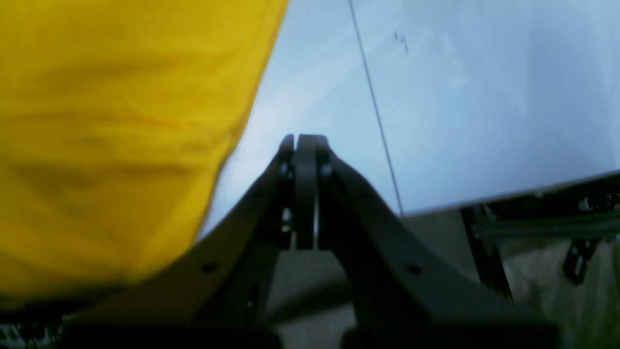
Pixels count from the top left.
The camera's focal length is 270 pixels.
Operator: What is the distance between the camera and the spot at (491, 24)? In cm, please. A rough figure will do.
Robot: approx. 23 cm
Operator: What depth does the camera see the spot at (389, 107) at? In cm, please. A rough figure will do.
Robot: approx. 19 cm
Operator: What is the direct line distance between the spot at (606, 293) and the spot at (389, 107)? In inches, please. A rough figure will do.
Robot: approx. 65 in
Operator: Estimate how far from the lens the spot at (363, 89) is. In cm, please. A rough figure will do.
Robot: approx. 18 cm
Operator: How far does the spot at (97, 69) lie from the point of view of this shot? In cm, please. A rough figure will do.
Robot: approx. 14 cm
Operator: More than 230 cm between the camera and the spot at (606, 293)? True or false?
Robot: false
